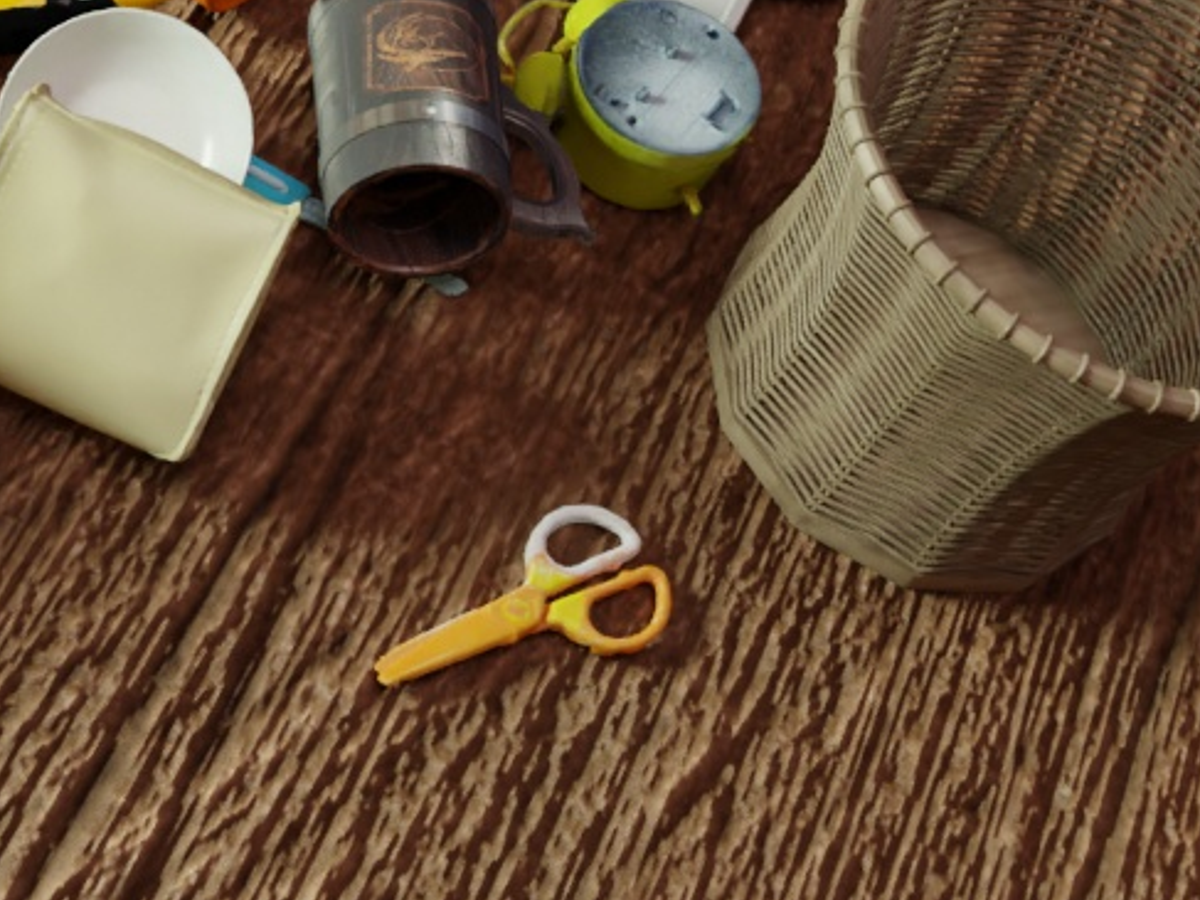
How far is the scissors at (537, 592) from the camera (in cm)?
85.5
